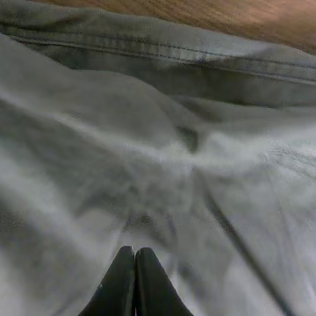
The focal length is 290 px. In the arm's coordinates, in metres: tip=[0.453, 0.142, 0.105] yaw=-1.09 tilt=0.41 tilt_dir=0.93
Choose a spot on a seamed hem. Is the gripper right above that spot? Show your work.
Seamed hem: at (209, 61)
Where the gripper would land: (164, 197)
Gap right in the image ≈ 0.029 m
Gap up in the image ≈ 0.092 m
Image right, in the arm's axes = (cos(yaw), sin(yaw)) = (cos(-1.09), sin(-1.09)) = (0.462, -0.887)
Image up, in the arm's axes = (-sin(yaw), cos(yaw)) = (0.887, 0.462)
Move = gap right * image right + gap up * image up = 0.029 * (0.462, -0.887) + 0.092 * (0.887, 0.462) = (0.095, 0.017) m
Goal = tip + move = (0.453, 0.142) + (0.095, 0.017) = (0.548, 0.159) m
Length of the move = sqrt(0.095^2 + 0.017^2) = 0.097 m
Lined up (within 0.02 m)? 0.097 >= 0.02, so no
